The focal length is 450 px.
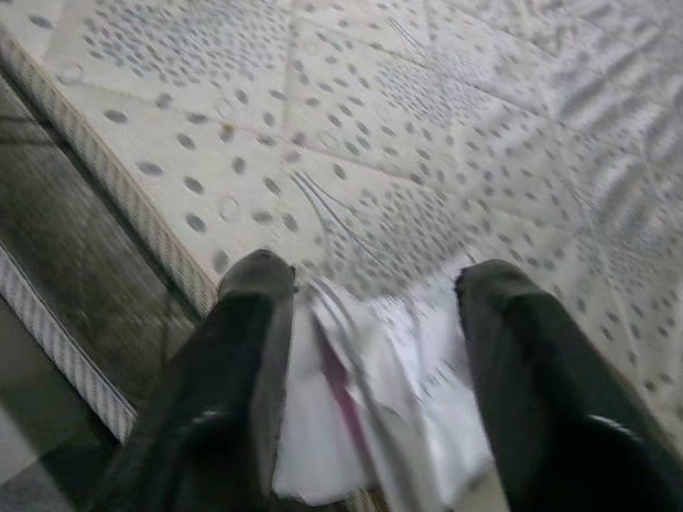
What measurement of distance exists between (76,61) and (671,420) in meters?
0.318

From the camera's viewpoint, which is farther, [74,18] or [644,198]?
[644,198]

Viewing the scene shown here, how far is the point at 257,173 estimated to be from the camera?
7.49 inches

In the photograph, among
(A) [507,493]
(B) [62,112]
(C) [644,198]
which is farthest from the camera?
(C) [644,198]

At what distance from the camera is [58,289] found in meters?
0.172

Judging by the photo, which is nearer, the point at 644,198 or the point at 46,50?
the point at 46,50

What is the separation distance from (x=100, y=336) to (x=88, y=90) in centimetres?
9.8

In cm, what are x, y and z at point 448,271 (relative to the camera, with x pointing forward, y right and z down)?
(20.8, 5.0, 0.7)

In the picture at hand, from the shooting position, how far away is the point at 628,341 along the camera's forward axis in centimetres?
23.7

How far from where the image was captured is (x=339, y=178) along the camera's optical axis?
0.207 m

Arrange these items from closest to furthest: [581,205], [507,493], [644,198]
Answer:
1. [507,493]
2. [581,205]
3. [644,198]

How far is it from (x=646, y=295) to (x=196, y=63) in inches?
10.93

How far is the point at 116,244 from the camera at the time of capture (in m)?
0.161

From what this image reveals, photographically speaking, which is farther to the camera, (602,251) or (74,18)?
(602,251)

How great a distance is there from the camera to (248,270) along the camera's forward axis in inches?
3.71

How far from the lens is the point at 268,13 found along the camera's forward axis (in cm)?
24.7

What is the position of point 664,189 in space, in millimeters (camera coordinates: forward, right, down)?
(342, 247, -51)

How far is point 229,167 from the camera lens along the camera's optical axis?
18.6 centimetres

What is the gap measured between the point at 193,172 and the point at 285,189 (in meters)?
0.038

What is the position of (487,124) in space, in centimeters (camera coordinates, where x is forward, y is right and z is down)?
(28.1, 9.2, -8.2)

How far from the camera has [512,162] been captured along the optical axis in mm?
272

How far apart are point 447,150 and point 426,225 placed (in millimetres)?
60

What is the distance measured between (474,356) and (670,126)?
43.7 cm
